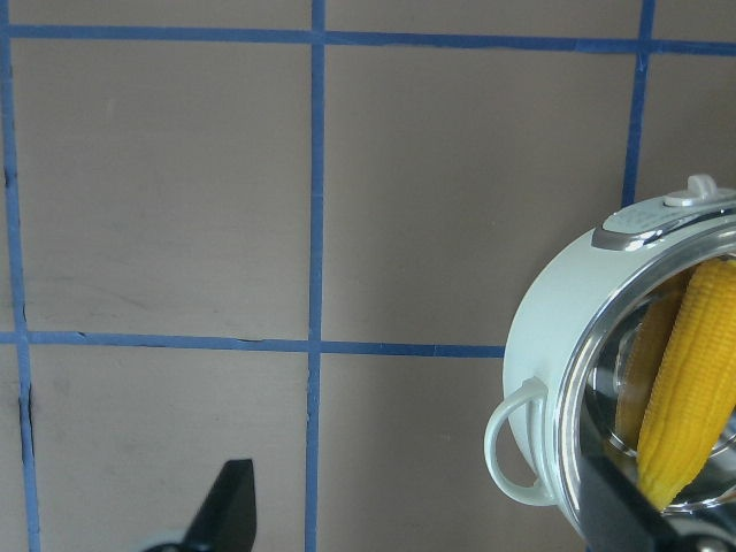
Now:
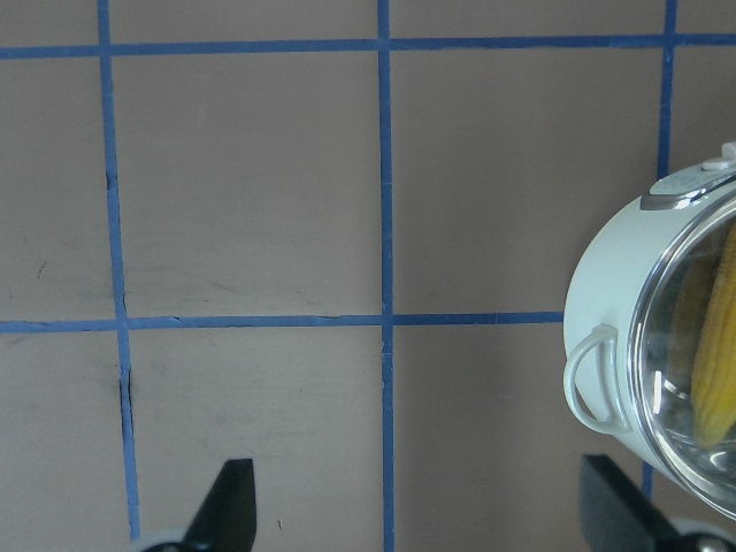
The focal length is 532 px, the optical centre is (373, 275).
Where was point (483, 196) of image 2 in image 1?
[425, 214]
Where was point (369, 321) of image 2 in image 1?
[294, 347]
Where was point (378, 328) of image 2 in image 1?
[304, 355]
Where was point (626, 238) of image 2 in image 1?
[572, 277]
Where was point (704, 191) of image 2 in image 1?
[660, 233]
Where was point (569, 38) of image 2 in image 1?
[530, 39]
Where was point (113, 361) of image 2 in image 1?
[12, 377]
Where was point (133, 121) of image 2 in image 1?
[35, 113]
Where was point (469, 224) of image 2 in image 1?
[408, 245]
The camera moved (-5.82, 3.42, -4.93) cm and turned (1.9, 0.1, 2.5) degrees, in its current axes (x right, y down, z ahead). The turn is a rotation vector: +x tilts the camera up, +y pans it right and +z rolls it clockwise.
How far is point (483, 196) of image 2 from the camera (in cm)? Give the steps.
Same point in image 1: (425, 214)
Lens distortion: small
With the camera's turn undone = (425, 214) rotated by (-1.9, -0.1, -2.5) degrees = (422, 230)
Parallax in x = 422 - 483 = -61 px
Pixels from centre = 422 - 373 = 49 px
Depth = (focal length * move right - pixels from centre * move ahead) / parallax = (532 * (-5.82) - 49 * (-4.93)) / (-61) = (-3096.24 - (-241.57)) / (-61) = -2854.67 / (-61) = 46.8 cm
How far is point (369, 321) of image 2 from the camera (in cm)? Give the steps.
Same point in image 1: (294, 347)
Lens distortion: small
With the camera's turn undone = (294, 347) rotated by (-1.9, -0.1, -2.5) degrees = (296, 368)
Parallax in x = 296 - 369 = -73 px
Pixels from centre = 296 - 373 = -77 px
Depth = (focal length * move right - pixels from centre * move ahead) / parallax = (532 * (-5.82) - (-77) * (-4.93)) / (-73) = (-3096.24 - 379.61) / (-73) = -3475.85 / (-73) = 47.6 cm
